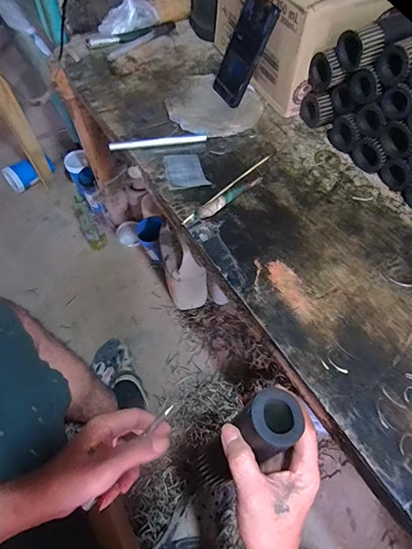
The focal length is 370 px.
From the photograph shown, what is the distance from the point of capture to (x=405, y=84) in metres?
0.490

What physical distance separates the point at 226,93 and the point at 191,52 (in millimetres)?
176

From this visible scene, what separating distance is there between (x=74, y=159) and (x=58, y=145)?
11.31 inches

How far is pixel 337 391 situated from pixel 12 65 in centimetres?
179.9

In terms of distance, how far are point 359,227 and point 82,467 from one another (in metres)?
0.467

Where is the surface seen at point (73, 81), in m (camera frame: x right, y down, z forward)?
(-0.255, -0.373, 0.699)

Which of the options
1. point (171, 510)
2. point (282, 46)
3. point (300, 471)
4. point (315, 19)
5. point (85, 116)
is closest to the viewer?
point (300, 471)

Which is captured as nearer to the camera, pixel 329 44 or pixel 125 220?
pixel 329 44

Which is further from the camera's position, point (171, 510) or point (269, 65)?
point (171, 510)

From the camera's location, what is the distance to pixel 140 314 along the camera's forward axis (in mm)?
1030

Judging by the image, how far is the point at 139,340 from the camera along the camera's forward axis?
99.2cm

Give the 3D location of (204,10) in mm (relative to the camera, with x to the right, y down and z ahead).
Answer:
(-4, -551, 752)

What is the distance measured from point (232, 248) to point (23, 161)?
997 millimetres

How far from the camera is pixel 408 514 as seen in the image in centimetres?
36.1

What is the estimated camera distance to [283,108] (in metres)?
0.651

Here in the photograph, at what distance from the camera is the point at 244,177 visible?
0.579 meters

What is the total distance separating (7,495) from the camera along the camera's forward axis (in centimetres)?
32.7

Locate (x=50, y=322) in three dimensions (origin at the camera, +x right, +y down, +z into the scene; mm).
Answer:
(-433, 133, 1025)

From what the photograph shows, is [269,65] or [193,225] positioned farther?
[269,65]

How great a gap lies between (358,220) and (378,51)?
0.238 m

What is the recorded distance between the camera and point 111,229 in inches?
45.03

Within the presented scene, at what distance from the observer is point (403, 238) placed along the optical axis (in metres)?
0.534

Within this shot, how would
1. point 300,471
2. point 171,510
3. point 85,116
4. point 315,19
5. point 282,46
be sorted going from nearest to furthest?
point 300,471 < point 315,19 < point 282,46 < point 171,510 < point 85,116
